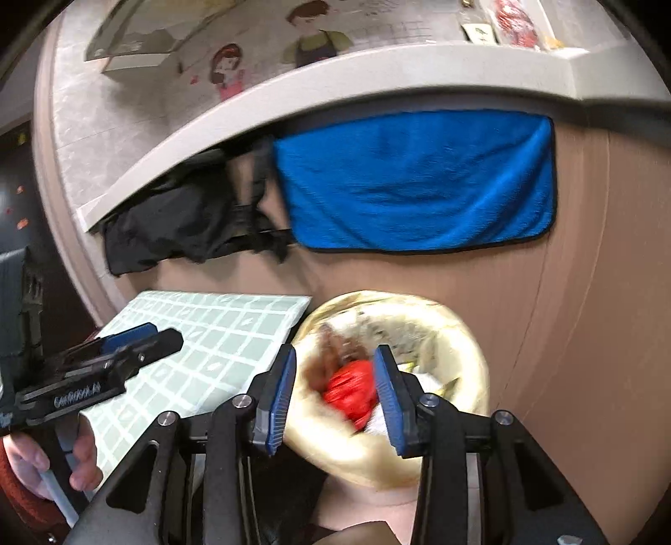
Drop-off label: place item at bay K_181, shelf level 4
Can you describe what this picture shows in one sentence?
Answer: A wide-angle view shows an open gripper in front of a lined bin with rubbish in it, beside a checked surface, with cloths hanging below a counter and a hand holding another gripper at the left.
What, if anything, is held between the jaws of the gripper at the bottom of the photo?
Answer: Nothing is held between the jaws, which are open.
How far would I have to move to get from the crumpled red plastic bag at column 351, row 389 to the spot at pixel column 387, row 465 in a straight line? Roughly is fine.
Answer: Best guess: 5 inches.
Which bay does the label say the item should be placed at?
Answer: The item should be placed at bay K_181.
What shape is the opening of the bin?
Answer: The opening of the bin is round.
